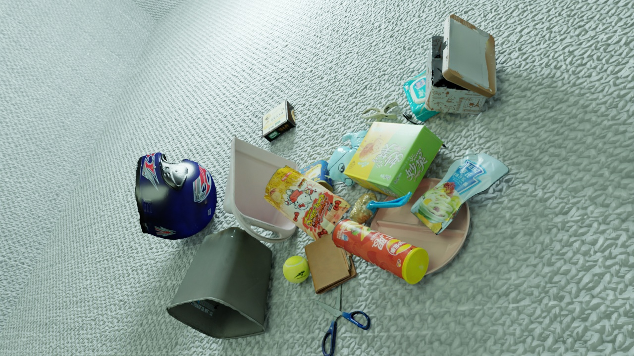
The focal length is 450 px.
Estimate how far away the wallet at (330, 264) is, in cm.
106.4
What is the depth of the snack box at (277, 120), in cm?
151.1
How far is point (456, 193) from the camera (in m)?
0.895
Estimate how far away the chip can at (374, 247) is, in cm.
93.9
